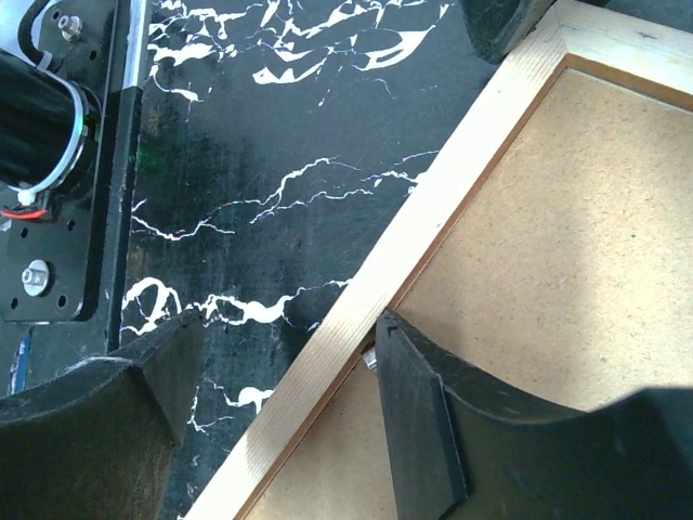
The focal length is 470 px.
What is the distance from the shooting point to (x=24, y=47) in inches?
9.49

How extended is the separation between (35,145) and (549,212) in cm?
22.5

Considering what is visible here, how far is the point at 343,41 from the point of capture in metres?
0.20

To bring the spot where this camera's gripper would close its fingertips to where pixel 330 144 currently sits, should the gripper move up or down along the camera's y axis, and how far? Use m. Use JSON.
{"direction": "up", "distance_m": 0.066}

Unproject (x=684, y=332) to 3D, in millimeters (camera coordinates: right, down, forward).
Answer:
(86, 18, 125)

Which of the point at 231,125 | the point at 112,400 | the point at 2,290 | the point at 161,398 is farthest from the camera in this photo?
the point at 2,290

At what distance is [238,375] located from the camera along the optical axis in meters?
0.18

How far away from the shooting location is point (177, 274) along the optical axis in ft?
0.68

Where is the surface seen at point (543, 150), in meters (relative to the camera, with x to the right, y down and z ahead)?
(0.059, -0.033, 0.147)

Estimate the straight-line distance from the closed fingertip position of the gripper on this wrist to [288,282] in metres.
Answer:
0.04

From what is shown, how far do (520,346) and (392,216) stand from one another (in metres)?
0.06

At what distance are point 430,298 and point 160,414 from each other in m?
0.09

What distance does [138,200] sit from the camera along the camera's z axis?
0.23 meters

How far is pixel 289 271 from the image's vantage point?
18.5 cm

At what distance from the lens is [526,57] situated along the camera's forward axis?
0.15 metres

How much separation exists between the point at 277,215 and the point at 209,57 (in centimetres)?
9.5

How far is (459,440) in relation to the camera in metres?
0.07

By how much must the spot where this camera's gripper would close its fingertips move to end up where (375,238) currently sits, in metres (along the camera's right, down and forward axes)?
(0.030, -0.027, 0.027)

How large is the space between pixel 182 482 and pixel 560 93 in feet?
0.65

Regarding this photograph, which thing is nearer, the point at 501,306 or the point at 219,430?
the point at 501,306

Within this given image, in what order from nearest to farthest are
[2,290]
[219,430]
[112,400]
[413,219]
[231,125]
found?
1. [112,400]
2. [413,219]
3. [219,430]
4. [231,125]
5. [2,290]

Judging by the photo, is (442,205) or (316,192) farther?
(316,192)

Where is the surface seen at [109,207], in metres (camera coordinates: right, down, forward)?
(-0.121, -0.027, 0.230)

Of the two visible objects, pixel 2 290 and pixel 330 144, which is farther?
pixel 2 290

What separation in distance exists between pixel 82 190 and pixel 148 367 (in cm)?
18.1

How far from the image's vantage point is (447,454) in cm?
7.1

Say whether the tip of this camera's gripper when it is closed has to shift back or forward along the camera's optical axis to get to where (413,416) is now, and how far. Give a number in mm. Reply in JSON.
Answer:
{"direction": "back", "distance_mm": 55}
